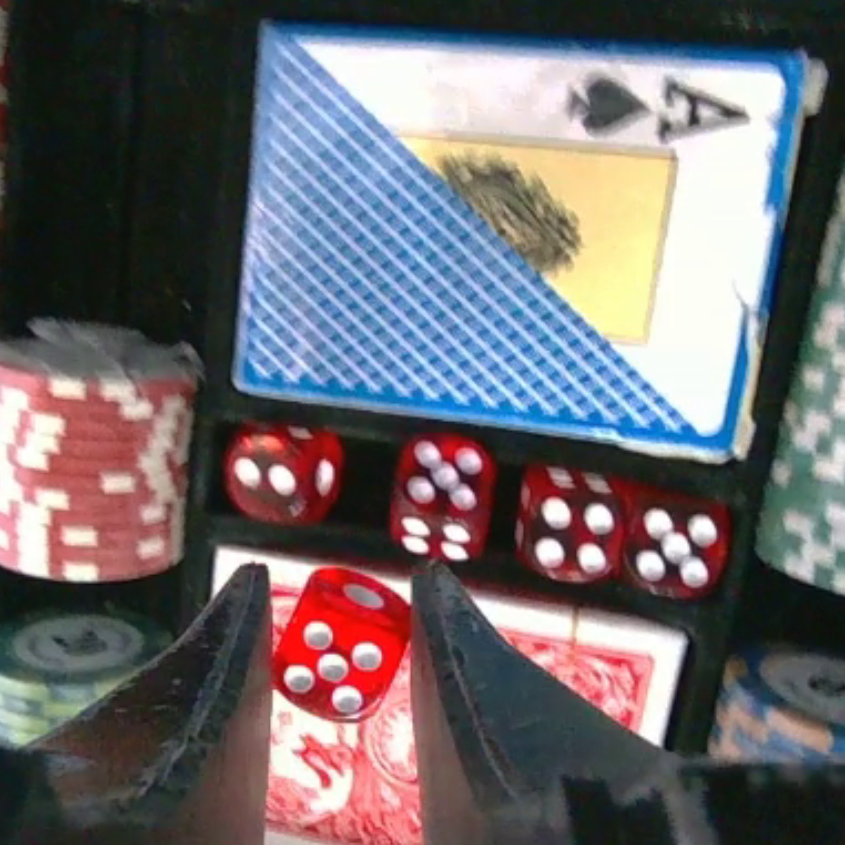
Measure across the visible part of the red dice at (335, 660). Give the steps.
Actual size ≈ 3.0 cm
Opposite edges: (313, 712), (370, 579)
Size in pixels = √((370 - 313)² + (712 - 579)²) = 145 px
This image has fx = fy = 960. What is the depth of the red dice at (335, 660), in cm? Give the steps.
Depth = focal length · actual size / size in pixels = 960 · 3.0 / 145 = 19.9 cm
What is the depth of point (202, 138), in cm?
19.1
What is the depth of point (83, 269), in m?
0.199
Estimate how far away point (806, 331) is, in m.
0.157
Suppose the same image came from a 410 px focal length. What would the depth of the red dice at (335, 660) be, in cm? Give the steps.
Depth = focal length · actual size / size in pixels = 410 · 3.0 / 145 = 8.5 cm
